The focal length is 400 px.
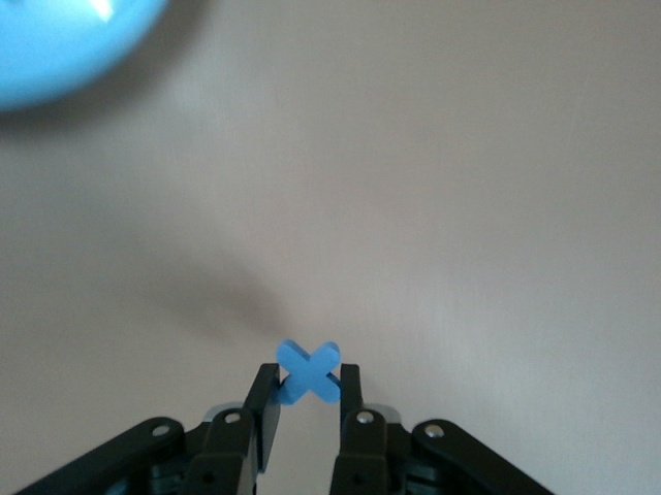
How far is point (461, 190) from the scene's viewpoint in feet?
0.724

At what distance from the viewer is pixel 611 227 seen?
23.3 centimetres

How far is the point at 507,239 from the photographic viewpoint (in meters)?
0.226

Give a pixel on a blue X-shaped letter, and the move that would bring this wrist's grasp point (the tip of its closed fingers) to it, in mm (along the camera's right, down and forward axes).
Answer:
[308,372], offset (1, -19, -21)

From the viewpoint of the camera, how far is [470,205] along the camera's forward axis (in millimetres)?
222

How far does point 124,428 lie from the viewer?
0.671ft

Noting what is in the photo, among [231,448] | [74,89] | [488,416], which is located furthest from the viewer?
[488,416]

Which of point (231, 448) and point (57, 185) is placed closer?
point (231, 448)

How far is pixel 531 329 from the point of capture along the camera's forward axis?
23.0 centimetres

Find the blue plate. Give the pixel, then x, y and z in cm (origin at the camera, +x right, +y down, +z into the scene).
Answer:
[62, 42], at (-12.3, -9.5, 17.9)

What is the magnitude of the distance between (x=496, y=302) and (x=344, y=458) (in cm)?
16.3

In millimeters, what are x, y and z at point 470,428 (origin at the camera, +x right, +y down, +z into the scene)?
(78, 102, 228)

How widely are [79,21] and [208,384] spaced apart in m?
0.184

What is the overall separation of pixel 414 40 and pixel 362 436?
198 mm

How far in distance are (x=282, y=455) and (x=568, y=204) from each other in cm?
21.4

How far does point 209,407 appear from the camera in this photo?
0.688ft

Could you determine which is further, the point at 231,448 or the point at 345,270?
the point at 345,270

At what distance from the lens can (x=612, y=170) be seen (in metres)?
0.231

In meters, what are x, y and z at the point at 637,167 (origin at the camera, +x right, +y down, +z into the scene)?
(0.179, -0.050, 0.233)
